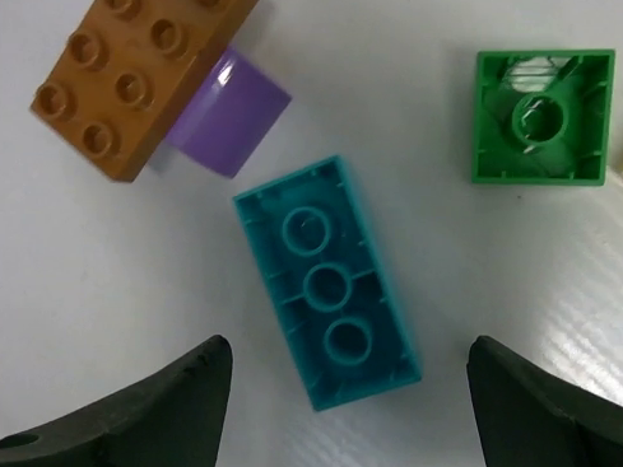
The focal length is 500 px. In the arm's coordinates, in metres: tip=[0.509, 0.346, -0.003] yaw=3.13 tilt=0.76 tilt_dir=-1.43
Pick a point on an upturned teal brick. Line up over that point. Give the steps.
Upturned teal brick: pixel (328, 280)
Going straight down, the gripper lands at: (348, 349)
Offset right in the picture ≈ -0.004 m
Offset up in the picture ≈ 0.021 m
Picture right, in the arm's axes = (cos(yaw), sin(yaw)) = (cos(3.13), sin(3.13)) = (-1.000, 0.012)
Picture up, in the arm's axes = (-sin(yaw), cos(yaw)) = (-0.012, -1.000)
Move = offset right · picture right + offset up · picture up = -0.004 · (-1.000, 0.012) + 0.021 · (-0.012, -1.000) = (0.004, -0.021) m
New position = tip + move = (0.509, 0.346) + (0.004, -0.021) = (0.513, 0.325) m
Length of the move = √(0.004² + (-0.021)²) = 0.021 m
Lined up to begin with (within 0.02 m)? 0.021 ≥ 0.02, so no
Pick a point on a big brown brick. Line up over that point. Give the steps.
Big brown brick: pixel (145, 64)
Going straight down, the gripper lands at: (348, 349)
Offset right in the picture ≈ -0.047 m
Offset up in the picture ≈ 0.077 m
Picture right, in the arm's axes = (cos(yaw), sin(yaw)) = (cos(3.13), sin(3.13)) = (-1.000, 0.012)
Picture up, in the arm's axes = (-sin(yaw), cos(yaw)) = (-0.012, -1.000)
Move = offset right · picture right + offset up · picture up = -0.047 · (-1.000, 0.012) + 0.077 · (-0.012, -1.000) = (0.046, -0.078) m
New position = tip + move = (0.509, 0.346) + (0.046, -0.078) = (0.555, 0.268) m
Length of the move = √(0.046² + (-0.078)²) = 0.091 m
Lined up to begin with (within 0.02 m)? 0.091 ≥ 0.02, so no
